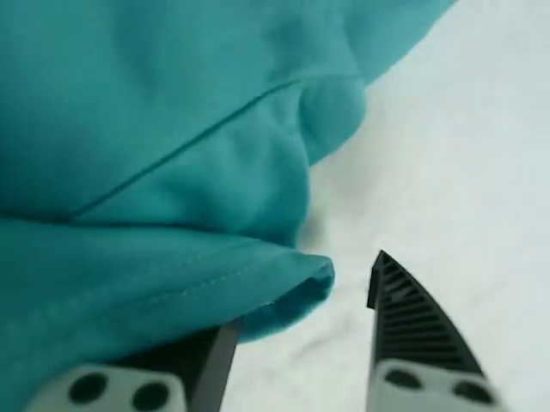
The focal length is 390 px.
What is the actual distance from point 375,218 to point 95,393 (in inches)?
4.04

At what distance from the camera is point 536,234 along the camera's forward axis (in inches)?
5.96

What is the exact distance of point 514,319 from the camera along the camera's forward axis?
16.3 cm

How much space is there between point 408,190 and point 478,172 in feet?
0.087

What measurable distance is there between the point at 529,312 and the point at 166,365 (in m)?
0.151

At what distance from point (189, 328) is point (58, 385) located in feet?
0.098

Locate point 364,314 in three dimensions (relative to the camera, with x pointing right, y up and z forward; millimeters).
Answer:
(32, -43, 154)

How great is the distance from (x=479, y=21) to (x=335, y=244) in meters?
0.091

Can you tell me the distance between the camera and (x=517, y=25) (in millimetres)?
131

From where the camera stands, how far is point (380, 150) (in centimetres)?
13.7

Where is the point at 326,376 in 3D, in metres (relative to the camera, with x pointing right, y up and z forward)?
(0.017, -0.068, 0.156)

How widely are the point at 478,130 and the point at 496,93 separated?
0.045 ft

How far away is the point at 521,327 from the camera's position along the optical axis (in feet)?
0.539

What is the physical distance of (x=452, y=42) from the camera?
13.1 centimetres

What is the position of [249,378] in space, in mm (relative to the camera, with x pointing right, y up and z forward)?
(-14, -69, 155)

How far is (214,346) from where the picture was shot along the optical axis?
8.9cm

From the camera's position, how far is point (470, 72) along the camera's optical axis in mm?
133

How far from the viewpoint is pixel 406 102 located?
5.28 inches
